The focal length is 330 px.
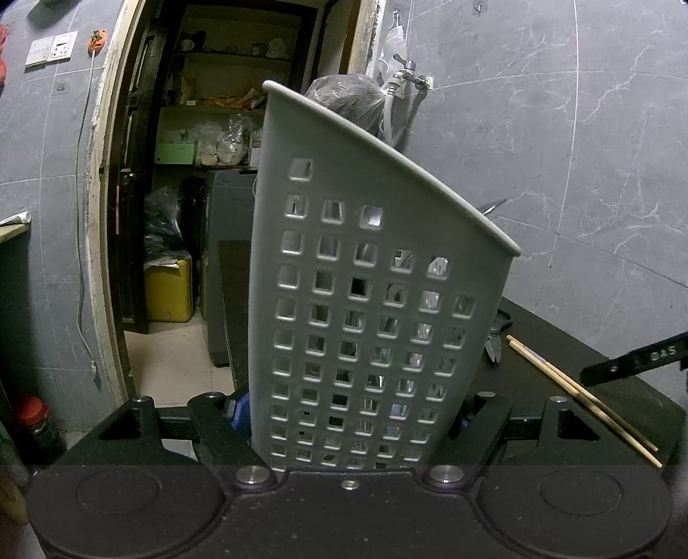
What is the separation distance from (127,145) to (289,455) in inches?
66.99

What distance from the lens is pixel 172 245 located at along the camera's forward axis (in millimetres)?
1639

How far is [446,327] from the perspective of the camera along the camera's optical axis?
9.6cm

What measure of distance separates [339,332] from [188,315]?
1819 mm

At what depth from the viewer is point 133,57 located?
66.0 cm

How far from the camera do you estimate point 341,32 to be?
4.456 feet

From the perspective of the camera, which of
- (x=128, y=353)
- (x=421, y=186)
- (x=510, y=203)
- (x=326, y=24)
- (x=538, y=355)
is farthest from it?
(x=326, y=24)

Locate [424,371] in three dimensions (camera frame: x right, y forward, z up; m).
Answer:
(0.026, 0.100, -0.029)

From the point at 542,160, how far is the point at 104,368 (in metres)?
1.276

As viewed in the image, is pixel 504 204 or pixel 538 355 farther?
pixel 504 204

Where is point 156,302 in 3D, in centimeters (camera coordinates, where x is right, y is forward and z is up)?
(-102.3, 159.2, -11.2)

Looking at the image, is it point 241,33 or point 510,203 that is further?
point 241,33

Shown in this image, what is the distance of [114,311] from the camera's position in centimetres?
85.1

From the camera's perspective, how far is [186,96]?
1643 mm

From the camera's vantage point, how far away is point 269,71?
179.7cm

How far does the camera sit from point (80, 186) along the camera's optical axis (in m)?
0.649

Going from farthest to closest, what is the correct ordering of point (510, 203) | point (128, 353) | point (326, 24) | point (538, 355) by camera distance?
point (326, 24) → point (128, 353) → point (510, 203) → point (538, 355)

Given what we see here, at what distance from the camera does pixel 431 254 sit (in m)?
0.090

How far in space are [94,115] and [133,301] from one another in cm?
108.6

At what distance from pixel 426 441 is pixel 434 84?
2.947ft

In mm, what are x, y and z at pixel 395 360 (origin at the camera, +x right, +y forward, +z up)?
(16, 99, -25)

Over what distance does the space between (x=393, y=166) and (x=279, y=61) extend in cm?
222.6

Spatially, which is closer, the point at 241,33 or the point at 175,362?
the point at 175,362
